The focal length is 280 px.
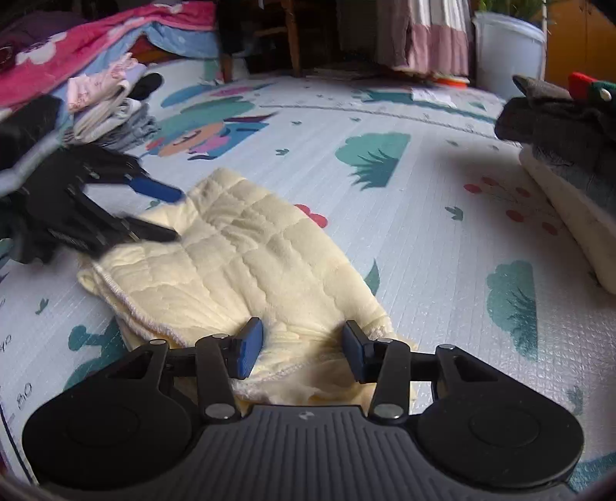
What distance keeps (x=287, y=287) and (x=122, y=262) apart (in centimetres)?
11.8

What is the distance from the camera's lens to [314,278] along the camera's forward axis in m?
0.151

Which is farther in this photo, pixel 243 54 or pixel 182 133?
pixel 243 54

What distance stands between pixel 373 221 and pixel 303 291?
14.5cm

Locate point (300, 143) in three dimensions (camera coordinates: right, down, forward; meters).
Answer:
(-0.005, -0.179, 0.419)

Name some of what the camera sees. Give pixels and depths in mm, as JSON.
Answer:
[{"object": "play mat", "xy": [424, 216], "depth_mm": 266}]

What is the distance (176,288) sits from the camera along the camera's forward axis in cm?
15.4

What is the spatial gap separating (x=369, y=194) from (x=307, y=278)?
0.183m

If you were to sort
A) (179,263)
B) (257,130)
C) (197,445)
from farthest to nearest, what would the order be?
(257,130) → (179,263) → (197,445)

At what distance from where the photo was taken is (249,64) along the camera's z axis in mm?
1225

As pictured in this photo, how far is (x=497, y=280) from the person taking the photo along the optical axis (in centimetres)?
19.9

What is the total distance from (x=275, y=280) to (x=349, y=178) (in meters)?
0.218

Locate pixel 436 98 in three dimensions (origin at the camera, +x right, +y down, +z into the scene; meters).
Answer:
(0.373, -0.451, 0.649)

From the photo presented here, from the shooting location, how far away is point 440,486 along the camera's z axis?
34 millimetres

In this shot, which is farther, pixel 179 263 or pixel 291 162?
pixel 291 162

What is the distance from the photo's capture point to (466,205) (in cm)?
27.6

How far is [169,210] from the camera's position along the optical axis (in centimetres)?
19.6

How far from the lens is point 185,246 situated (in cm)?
17.5
